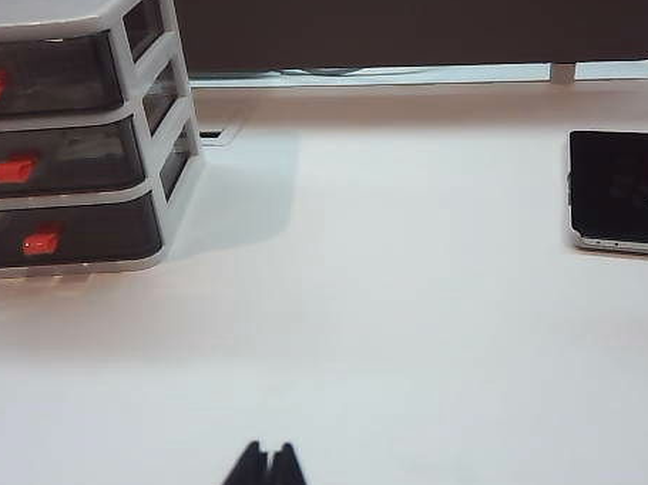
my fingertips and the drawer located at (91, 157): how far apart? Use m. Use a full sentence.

The drawer located at (91, 157) sits 0.319 m from the gripper's fingertips.

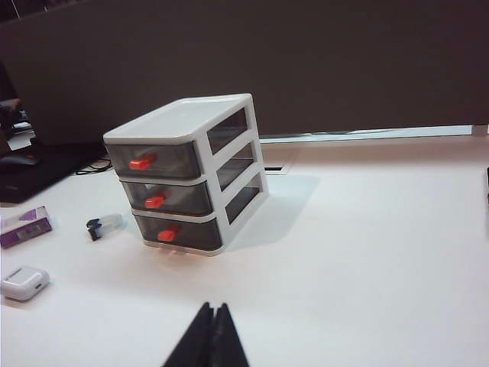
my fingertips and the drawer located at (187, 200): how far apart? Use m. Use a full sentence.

The drawer located at (187, 200) sits 0.313 m from the gripper's fingertips.

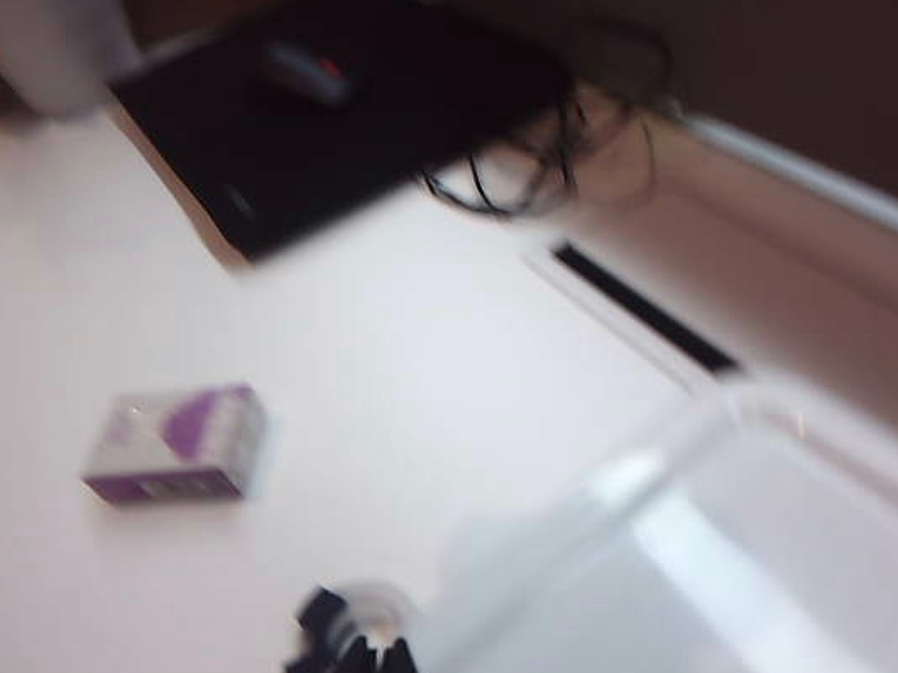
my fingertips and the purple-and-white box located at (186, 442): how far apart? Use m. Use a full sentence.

The purple-and-white box sits 0.301 m from the gripper's fingertips.

